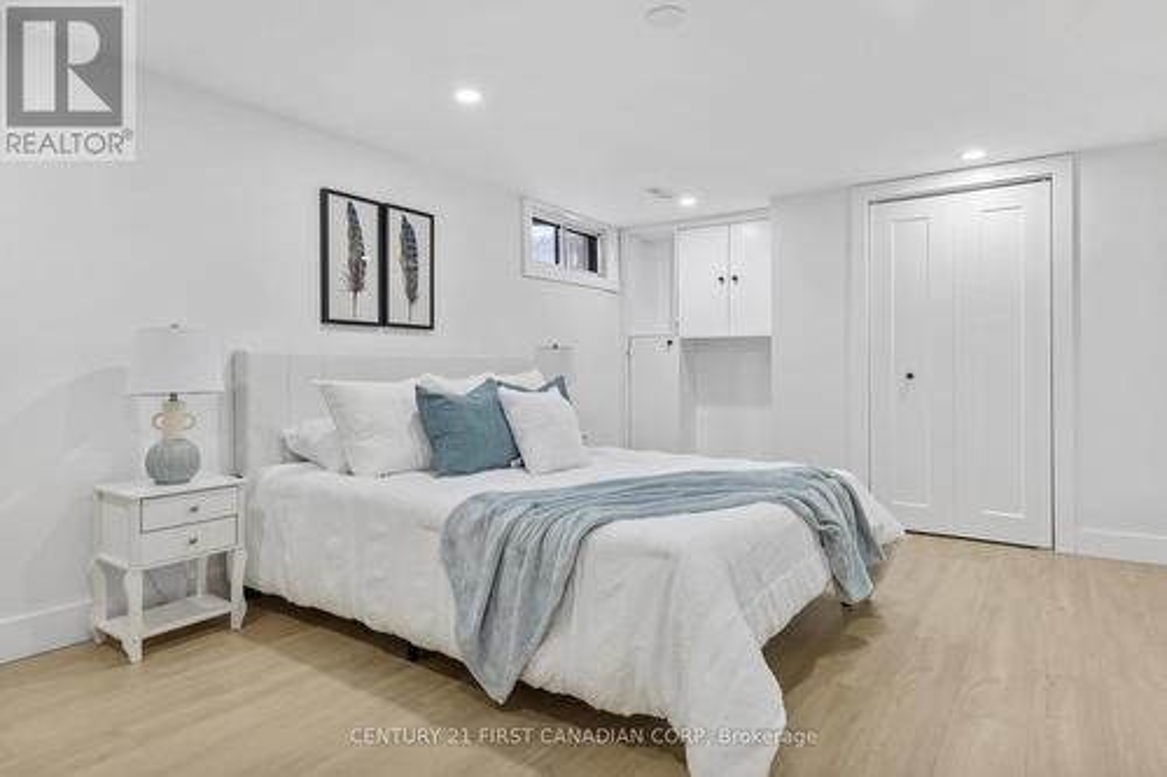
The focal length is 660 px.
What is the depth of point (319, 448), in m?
3.01
